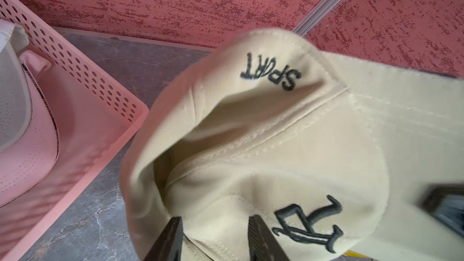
[request] How far forward must the end effector still travel before its fingertips draw even with the stiff brim at x=412, y=105? Measure in millimetres.
[reply] 20
[request] In the direction the gripper is pointing, how far off is the tan cap at x=294, y=134? Measure in millimetres.
[reply] 16
[request] What is the distance between the camera and the pink basket at x=99, y=115? Measure in millimetres.
[reply] 313
[request] By how much, and which way, is the stiff brim at x=412, y=105 off to the side of the gripper? Measure in millimetres. Positive means right.
[reply] 98
[request] How far to the left or right of where the gripper is pointing is the tan cap at x=294, y=134? Measure in millimetres. Count right as positive.
[reply] 41
[request] In this wrist-cam shot, should you move up or down to point straight at the tan cap at x=294, y=134?
[reply] up
[request] How far must the arm move sideways so the gripper is aligned with the pink basket at x=99, y=115? Measure in millimetres. Positive means right.
[reply] -205
